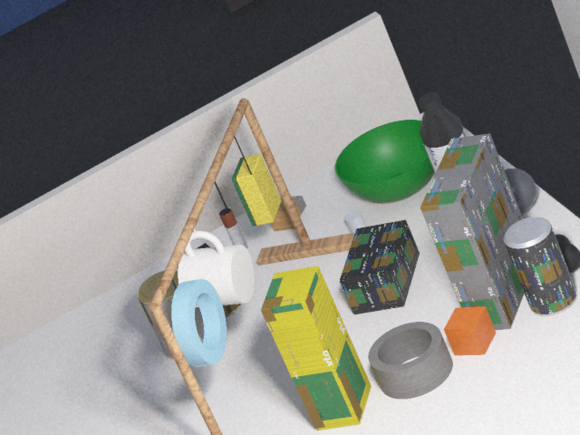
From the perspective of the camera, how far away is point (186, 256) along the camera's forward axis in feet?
11.28

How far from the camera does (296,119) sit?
4.08m

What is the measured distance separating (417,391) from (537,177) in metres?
1.90

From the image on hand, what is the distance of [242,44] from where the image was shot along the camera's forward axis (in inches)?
243.36

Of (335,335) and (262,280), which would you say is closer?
(335,335)

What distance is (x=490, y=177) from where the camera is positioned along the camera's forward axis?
3417 mm

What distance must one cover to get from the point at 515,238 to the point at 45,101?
309.5 cm

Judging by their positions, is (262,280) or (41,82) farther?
(41,82)

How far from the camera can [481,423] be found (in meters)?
3.28

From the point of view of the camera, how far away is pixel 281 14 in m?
6.24

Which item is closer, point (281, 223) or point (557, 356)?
point (557, 356)

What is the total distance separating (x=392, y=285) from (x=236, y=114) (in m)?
0.33

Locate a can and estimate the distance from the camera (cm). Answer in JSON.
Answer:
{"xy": [540, 265], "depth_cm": 336.9}

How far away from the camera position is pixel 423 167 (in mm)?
3737

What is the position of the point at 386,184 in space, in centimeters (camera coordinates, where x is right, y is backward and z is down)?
(14.1, -372.9, -4.8)

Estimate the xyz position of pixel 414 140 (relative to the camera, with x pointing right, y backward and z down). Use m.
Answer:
(0.188, -3.851, -0.117)

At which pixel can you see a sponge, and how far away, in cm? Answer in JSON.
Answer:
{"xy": [256, 190], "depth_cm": 362.7}

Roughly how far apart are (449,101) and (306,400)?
2305 millimetres

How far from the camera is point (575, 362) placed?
331.0 centimetres
